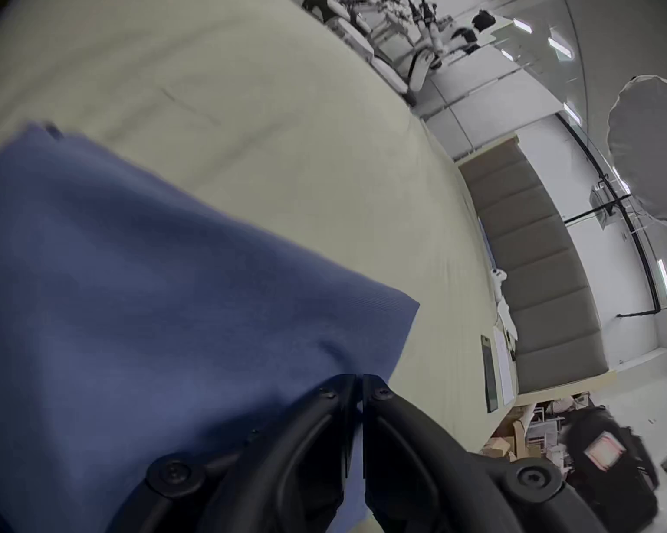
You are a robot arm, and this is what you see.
Q1. At what distance from the camera does the point at column 205, row 134 appear?
A1. Approximately 15.4 cm.

Q2. At what distance from the camera does the point at column 570, row 294 appear?
A2. Approximately 59.1 cm.

Q3. At what distance from the camera does the point at column 483, row 306 appear?
A3. Approximately 53.4 cm.

Q4. At what distance from the camera does the point at column 533, row 347 appear?
A4. Approximately 64.6 cm.

